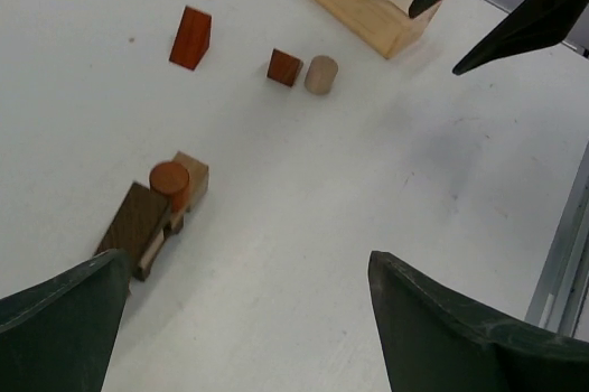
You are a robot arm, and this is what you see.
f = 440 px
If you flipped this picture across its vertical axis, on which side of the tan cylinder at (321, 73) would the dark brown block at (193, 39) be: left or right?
right

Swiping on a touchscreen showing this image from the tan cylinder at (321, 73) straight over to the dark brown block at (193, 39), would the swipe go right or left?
left

